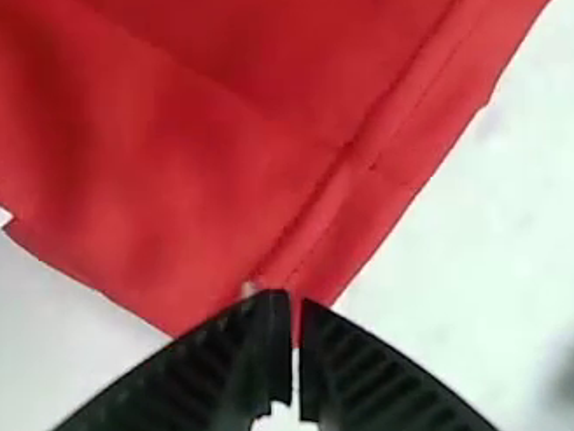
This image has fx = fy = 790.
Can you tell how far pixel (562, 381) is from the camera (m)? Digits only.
0.200
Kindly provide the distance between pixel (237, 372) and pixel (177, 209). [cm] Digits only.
7.8
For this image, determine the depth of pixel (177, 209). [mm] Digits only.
184
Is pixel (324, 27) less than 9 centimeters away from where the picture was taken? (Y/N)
N
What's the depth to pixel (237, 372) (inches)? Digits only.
4.4
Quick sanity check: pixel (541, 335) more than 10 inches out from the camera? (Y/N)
N
